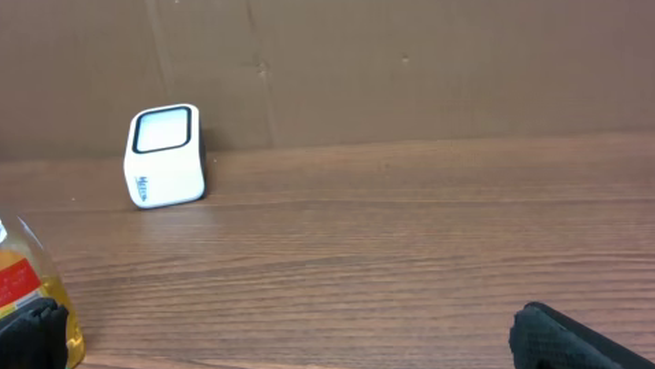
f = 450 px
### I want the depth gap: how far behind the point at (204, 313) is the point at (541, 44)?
I'd say 17.7 cm.

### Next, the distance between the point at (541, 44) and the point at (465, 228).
The distance is about 27.0 cm.

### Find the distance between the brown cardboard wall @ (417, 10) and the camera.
Roughly 53.9 cm from the viewpoint.

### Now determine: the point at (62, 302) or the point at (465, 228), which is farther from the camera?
The point at (465, 228) is the farther one.

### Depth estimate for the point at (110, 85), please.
I'd say 64.4 cm.

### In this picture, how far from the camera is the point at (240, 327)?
The camera is 34.7 cm from the point at (240, 327).

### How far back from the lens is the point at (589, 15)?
Depth: 51.9 cm.

